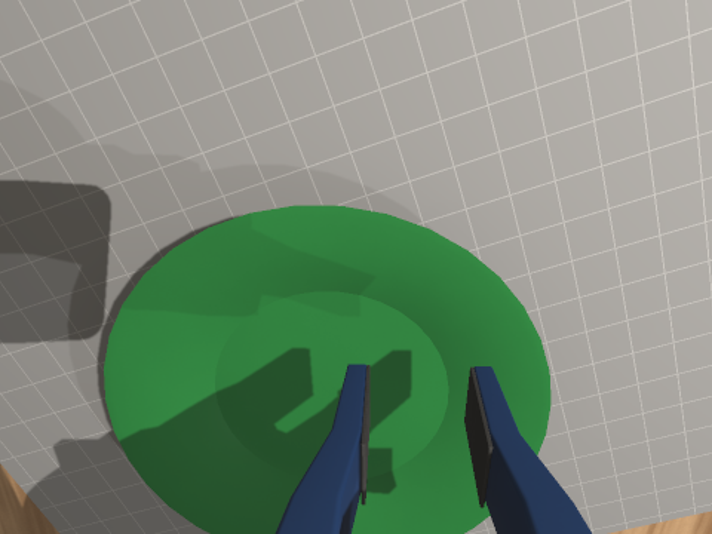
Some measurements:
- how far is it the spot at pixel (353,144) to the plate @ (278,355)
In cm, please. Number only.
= 8
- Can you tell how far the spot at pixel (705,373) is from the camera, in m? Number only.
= 0.18
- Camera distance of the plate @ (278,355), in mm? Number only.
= 183
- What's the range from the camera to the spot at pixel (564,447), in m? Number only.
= 0.20
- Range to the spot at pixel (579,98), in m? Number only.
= 0.15
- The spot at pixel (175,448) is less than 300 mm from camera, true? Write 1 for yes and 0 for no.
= 1
